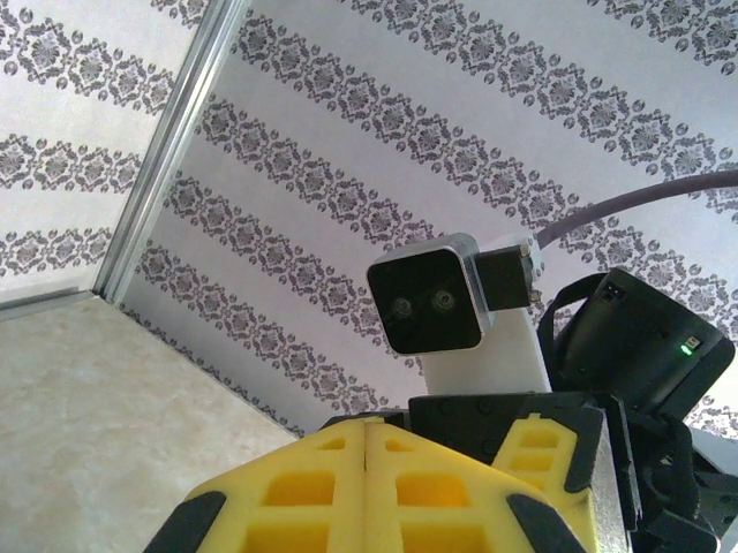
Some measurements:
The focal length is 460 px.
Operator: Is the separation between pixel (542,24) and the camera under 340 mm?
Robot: no
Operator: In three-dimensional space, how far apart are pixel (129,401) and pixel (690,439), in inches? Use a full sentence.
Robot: The 3D distance between pixel (129,401) and pixel (690,439) comes to 23.2 in.
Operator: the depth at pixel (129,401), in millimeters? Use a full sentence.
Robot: Seen from the camera, pixel (129,401) lies at a depth of 581 mm.
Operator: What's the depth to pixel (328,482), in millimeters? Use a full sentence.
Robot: The z-distance from the camera to pixel (328,482) is 71 mm.
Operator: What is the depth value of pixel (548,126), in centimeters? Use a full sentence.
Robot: Pixel (548,126) lies at roughly 59.3 cm from the camera.
